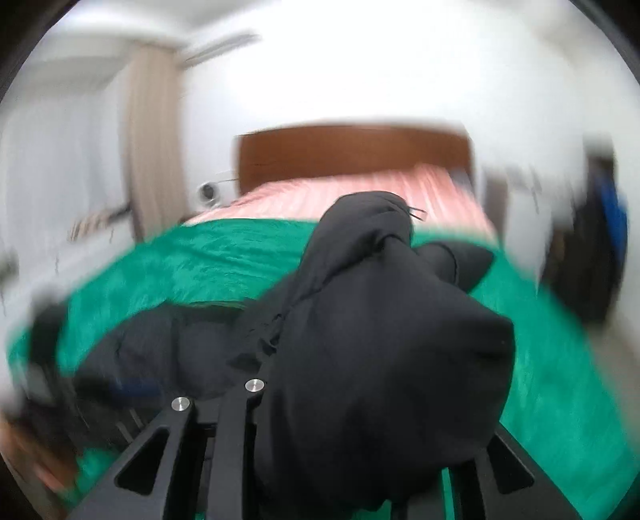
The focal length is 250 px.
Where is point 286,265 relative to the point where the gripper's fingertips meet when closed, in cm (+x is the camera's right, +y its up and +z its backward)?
(-9.7, 6.4, -51.4)

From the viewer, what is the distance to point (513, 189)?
1.05m

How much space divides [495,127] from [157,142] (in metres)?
2.81

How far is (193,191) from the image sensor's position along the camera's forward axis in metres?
2.02

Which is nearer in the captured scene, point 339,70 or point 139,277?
point 139,277

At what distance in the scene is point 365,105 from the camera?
1.41m

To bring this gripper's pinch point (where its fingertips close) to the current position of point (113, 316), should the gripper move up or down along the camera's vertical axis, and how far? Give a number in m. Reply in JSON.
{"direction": "down", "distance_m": 0.062}

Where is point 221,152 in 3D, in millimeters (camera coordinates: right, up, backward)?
(-869, 1063, -1808)

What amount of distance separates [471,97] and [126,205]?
290.0 cm

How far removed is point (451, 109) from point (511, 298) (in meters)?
1.52

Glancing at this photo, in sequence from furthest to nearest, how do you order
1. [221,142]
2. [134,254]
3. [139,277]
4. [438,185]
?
[221,142]
[438,185]
[134,254]
[139,277]

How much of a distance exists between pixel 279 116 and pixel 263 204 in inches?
32.10

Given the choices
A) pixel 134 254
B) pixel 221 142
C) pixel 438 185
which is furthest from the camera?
pixel 221 142

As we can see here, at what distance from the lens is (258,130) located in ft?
5.46

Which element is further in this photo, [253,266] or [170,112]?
[170,112]

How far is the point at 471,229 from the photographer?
38.69 inches

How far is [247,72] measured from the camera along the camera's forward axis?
1.47 metres

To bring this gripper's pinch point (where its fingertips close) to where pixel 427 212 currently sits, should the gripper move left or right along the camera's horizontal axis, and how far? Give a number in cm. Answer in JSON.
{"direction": "right", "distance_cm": 52.3}

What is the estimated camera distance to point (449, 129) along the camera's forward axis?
1.29m

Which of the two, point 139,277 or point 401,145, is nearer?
point 139,277

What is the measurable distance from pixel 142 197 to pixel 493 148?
114.01 inches

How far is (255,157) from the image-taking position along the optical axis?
1.68 meters

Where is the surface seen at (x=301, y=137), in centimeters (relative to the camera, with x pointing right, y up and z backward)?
(-15.4, 98.1, -154.7)

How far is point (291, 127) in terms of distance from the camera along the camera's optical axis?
5.037 ft

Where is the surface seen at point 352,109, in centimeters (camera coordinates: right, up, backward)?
(20.9, 116.9, -143.8)

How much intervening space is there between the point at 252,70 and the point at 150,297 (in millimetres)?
2008

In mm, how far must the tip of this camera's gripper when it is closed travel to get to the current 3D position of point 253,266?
550
